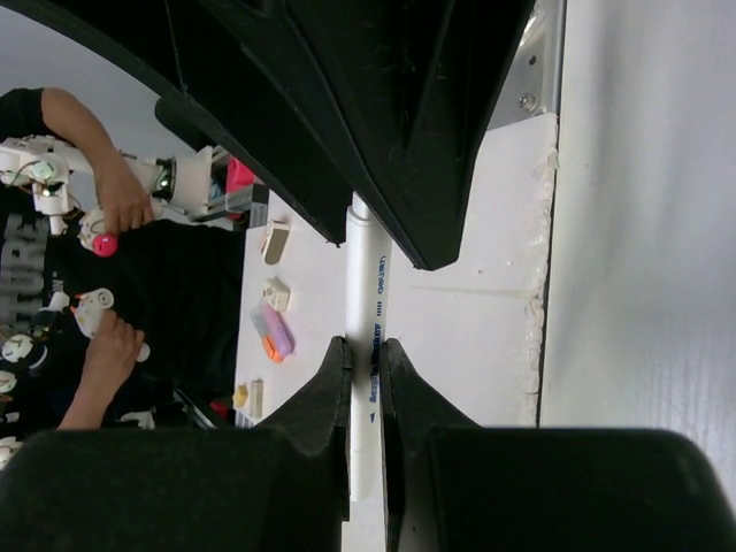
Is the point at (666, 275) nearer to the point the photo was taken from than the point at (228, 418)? Yes
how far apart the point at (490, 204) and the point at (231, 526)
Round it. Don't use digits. Thirty-four centimetres
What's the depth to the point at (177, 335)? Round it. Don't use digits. One hundred four centimetres
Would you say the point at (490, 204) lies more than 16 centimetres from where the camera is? Yes
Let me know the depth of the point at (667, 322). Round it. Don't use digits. Twenty-four centimetres
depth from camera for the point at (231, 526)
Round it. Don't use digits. Three centimetres
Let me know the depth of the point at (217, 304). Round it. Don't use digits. One hundred ten centimetres
